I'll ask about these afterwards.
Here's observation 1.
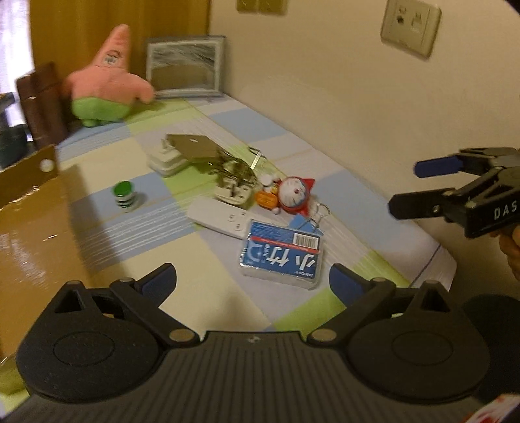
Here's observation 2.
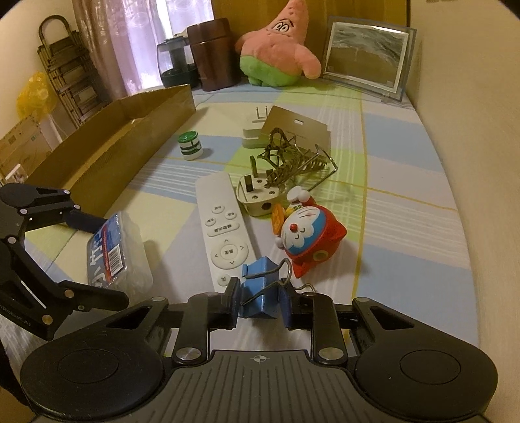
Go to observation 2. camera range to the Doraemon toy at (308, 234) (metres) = 0.16
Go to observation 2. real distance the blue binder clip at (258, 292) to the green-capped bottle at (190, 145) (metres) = 0.25
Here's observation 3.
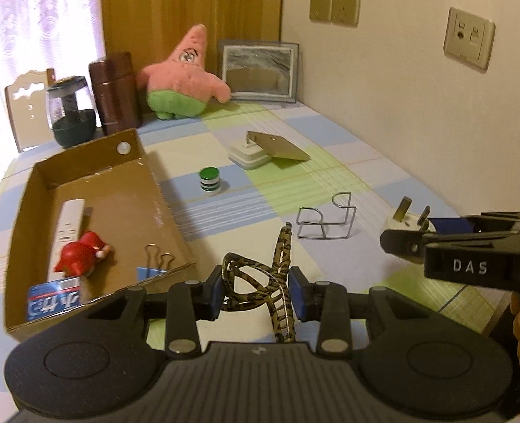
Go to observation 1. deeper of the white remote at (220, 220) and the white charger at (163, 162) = white charger
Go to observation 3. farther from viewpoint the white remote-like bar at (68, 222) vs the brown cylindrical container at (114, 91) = brown cylindrical container
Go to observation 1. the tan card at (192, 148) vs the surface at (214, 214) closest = surface at (214, 214)
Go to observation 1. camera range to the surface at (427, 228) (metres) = 0.33
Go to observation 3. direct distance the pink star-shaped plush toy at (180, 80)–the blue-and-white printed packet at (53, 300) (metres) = 0.50
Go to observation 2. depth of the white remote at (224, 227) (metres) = 0.21
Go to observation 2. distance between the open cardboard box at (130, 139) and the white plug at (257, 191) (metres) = 0.22
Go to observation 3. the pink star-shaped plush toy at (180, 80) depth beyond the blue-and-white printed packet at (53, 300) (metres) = 0.32
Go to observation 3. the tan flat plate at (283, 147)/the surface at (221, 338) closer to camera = surface at (221, 338)
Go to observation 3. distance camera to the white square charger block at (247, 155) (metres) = 0.42
